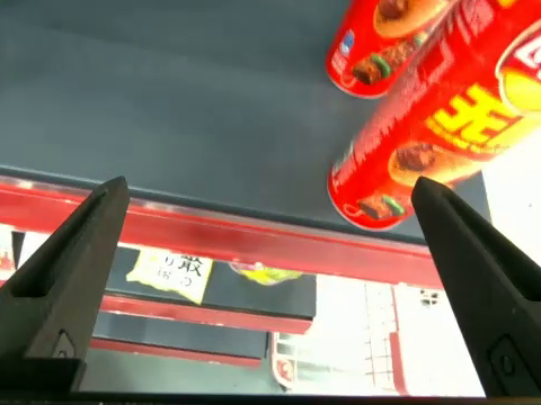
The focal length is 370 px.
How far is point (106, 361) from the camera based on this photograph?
38.25 inches

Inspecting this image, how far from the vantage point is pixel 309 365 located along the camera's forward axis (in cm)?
112.1

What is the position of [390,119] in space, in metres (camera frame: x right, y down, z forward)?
(0.064, -0.044, 0.206)

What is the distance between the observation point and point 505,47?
0.146 m

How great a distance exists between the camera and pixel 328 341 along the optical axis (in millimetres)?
1172

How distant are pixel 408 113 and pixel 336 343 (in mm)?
1101

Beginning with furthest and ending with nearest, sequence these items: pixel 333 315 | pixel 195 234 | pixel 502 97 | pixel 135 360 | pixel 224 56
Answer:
1. pixel 333 315
2. pixel 135 360
3. pixel 224 56
4. pixel 195 234
5. pixel 502 97

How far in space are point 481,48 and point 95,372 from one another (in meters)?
1.110

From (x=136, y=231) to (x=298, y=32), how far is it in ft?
0.793

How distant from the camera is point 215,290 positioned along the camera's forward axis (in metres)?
0.646

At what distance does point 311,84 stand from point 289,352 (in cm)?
88.4

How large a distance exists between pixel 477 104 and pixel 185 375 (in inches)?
41.65

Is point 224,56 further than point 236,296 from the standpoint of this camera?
No

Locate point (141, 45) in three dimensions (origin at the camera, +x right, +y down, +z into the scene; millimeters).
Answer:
(-110, -134, 310)

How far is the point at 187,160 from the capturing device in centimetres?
26.9

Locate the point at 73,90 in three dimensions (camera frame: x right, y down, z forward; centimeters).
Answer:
(-15.1, -8.6, 27.5)

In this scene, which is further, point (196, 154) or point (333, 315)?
point (333, 315)

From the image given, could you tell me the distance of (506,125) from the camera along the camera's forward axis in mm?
169

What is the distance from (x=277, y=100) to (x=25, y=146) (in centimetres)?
19.4

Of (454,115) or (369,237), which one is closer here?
(454,115)

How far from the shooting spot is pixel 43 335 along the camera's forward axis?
7.0 cm

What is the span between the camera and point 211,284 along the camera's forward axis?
64.8cm

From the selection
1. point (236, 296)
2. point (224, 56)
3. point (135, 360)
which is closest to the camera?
point (224, 56)
